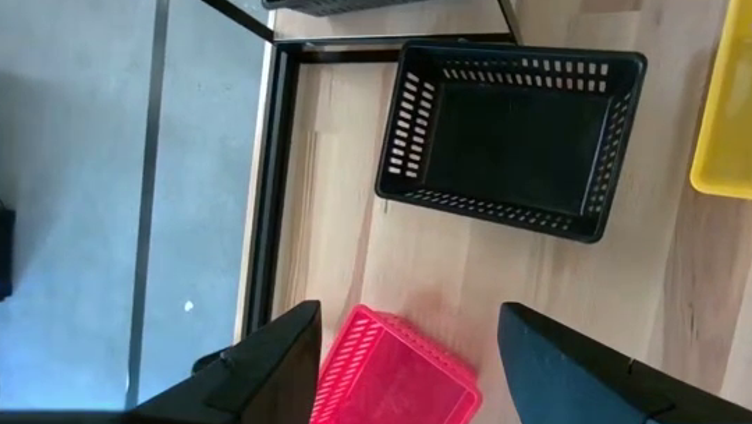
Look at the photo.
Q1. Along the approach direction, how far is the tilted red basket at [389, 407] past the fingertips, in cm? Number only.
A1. 23.0

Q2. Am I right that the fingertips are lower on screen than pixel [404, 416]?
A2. no

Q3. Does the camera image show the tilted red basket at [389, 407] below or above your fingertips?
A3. below

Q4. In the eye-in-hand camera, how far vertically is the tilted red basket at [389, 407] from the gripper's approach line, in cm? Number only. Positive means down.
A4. +21.6

